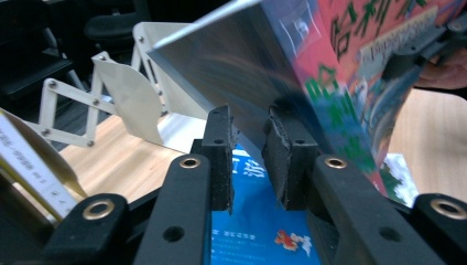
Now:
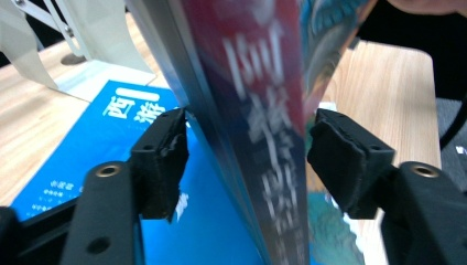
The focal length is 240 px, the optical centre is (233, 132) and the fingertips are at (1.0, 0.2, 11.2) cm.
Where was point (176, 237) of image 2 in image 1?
out of view
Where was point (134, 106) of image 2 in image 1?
[240, 162]
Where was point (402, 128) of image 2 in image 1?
[456, 173]
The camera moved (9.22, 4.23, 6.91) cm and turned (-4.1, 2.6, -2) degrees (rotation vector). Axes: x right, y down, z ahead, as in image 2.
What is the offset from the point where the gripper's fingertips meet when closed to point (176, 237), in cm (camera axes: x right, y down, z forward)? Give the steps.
Same point in image 1: out of view, so can't triangulate
Depth by eye ≈ 15.2 cm
Right of the camera = (x − centre x) × depth / focal length = (176 − 233) × 15.2 / 240 = -3.6 cm
Down from the camera = (y − centre y) × depth / focal length = (237 − 132) × 15.2 / 240 = 6.7 cm
Offset = (right, down, depth) − fingertips = (-3.6, 6.7, 15.2) − (1.0, 0.2, 11.2) = (-4.6, 6.5, 4.0) cm
Would the fingertips close on that exact spot? no
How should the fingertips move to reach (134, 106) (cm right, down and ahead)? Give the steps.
Same point in image 1: (240, 162)
Lens distortion: small
Without the rotation = (240, 162) rotated by (4.1, -2.6, 2) degrees = (228, 145)
Disparity in x = 228 − 134 = 94 px
Pixels from centre = 228 − 233 = -5 px
Depth = (focal length × move right − pixels from centre × move ahead) / disparity = (240 × 9.22 − (-5) × 6.91) / 94 = (2212.8 − (-34.55)) / 94 = 2247.35 / 94 = 23.9 cm
Right of the camera = (x − centre x) × depth / focal length = (134 − 233) × 23.9 / 240 = -9.9 cm
Down from the camera = (y − centre y) × depth / focal length = (106 − 132) × 23.9 / 240 = -2.6 cm
Offset = (right, down, depth) − fingertips = (-9.9, -2.6, 23.9) − (1.0, 0.2, 11.2) = (-10.9, -2.8, 12.7) cm
Would the fingertips close on that exact spot? no
